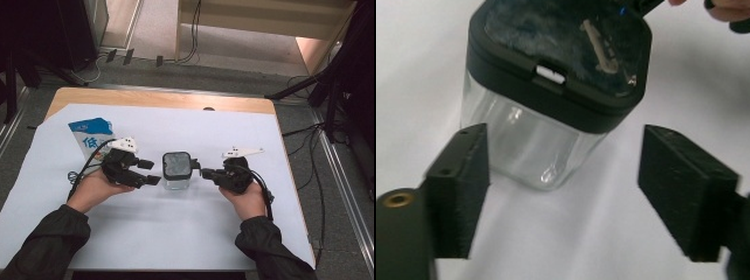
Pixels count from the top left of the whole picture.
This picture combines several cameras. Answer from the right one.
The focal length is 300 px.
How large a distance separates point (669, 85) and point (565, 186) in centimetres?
15.2

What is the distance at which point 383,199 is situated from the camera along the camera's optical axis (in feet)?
0.215

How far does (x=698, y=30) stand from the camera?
34.8 centimetres

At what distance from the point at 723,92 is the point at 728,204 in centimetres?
25.4

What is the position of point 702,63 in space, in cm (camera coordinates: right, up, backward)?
(14.0, 7.9, -31.3)

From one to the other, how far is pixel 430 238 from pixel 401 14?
0.217m

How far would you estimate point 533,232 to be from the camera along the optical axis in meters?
0.161

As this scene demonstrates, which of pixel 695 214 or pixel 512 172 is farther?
pixel 512 172

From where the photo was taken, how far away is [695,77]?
0.967 ft

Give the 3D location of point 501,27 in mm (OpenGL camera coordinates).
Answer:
(-24, 44, -114)

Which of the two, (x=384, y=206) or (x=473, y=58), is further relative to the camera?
(x=473, y=58)

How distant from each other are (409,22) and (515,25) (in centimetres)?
14.3

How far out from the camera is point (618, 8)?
5.86 inches

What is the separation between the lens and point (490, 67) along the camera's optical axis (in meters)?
0.106

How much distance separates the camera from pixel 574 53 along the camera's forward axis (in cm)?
11.9

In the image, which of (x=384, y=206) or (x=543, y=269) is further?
(x=543, y=269)

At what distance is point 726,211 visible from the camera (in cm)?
7.8

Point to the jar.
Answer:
(533,138)
